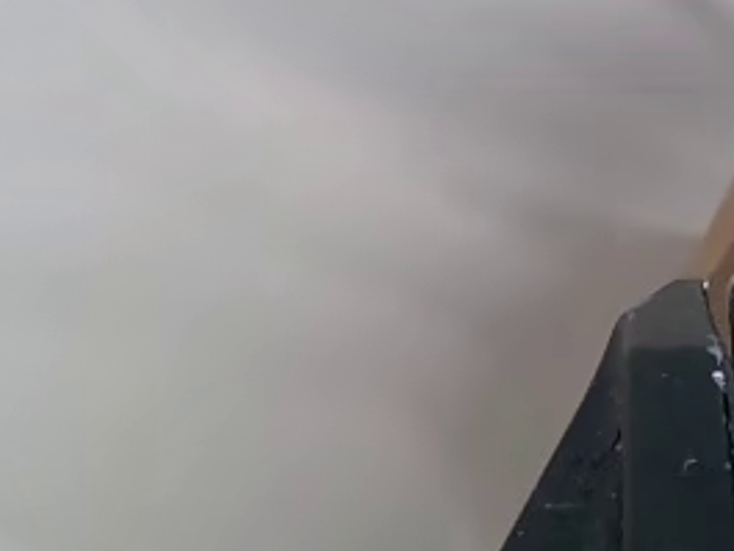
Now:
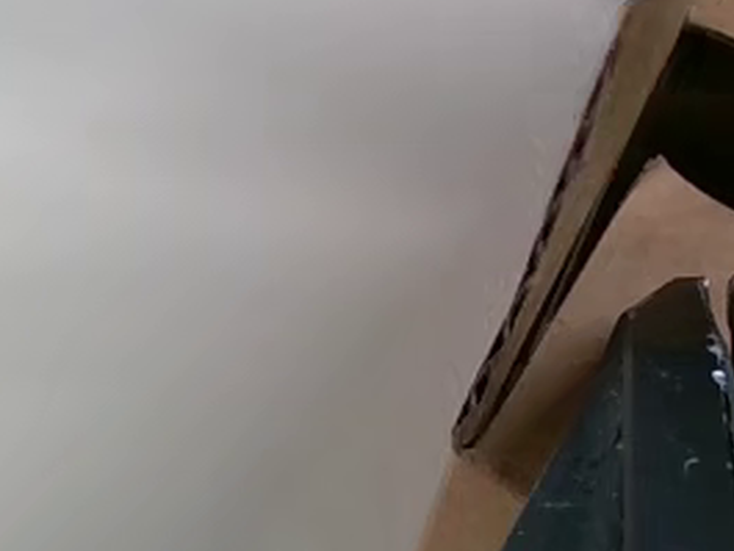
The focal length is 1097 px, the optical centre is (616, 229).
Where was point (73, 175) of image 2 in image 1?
[289, 219]
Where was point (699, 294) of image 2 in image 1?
on the gripper
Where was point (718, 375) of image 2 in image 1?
on the gripper
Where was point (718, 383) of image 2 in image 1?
on the gripper
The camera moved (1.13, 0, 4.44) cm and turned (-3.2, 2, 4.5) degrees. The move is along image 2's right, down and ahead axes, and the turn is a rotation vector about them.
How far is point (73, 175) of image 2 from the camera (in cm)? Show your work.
Same point in image 1: (289, 219)
Lens distortion: small
Without the rotation = (289, 219) rotated by (3.2, -2, -4.5) degrees = (244, 185)
Parallax in x = 244 - 73 = 171 px
Pixels from centre = 244 - 616 = -372 px
Depth = (focal length · move right - pixels from centre · move ahead) / parallax = (1097 · 1.13 - (-372) · 4.44) / 171 = (1239.61 - (-1651.68)) / 171 = 2891.29 / 171 = 16.9 cm
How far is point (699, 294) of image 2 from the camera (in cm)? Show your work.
Same point in image 1: it moves with the camera, so can't triangulate
Estimated depth ≈ 9.1 cm
